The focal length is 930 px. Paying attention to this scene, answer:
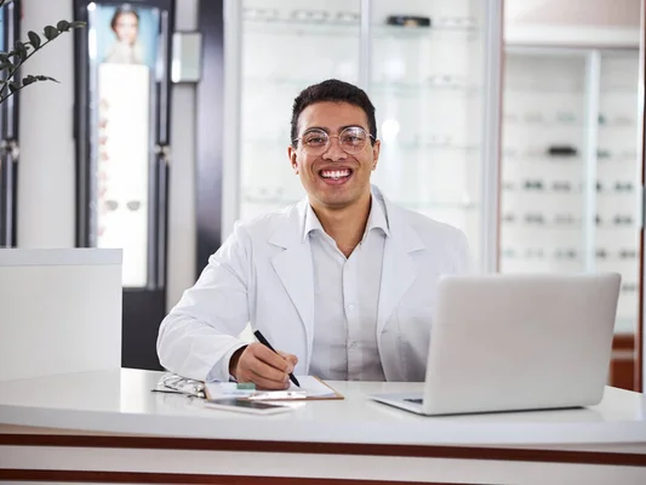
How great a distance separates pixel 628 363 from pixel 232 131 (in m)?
3.15

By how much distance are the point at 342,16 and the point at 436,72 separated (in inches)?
24.1

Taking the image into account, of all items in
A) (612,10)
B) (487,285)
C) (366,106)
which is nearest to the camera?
(487,285)

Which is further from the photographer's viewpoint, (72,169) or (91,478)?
(72,169)

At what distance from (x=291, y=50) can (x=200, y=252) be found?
116cm

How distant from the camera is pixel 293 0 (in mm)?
4737

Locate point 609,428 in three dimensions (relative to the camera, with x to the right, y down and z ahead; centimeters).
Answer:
(49, 32, 159)

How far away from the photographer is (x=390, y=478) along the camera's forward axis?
1.61 meters

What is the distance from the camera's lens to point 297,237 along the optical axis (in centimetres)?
251

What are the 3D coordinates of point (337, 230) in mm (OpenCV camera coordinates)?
(40, -32, 2550)

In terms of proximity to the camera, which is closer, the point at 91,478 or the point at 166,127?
the point at 91,478

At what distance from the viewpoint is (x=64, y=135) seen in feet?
15.3

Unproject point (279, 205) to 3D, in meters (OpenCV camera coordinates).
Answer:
(-0.23, -0.19, 4.88)

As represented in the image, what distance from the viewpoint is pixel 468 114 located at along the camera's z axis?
196 inches

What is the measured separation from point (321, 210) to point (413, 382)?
21.5 inches

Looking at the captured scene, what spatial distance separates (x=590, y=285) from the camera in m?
1.61

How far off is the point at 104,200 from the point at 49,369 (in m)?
2.56

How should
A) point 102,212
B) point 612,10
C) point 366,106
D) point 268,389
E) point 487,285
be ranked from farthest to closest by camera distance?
point 612,10
point 102,212
point 366,106
point 268,389
point 487,285

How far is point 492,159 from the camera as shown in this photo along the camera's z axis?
472cm

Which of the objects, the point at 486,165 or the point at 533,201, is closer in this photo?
the point at 486,165

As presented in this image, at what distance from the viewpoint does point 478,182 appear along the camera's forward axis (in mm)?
4889

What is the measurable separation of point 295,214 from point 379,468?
1.11 metres

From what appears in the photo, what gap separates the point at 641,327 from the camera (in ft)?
14.5
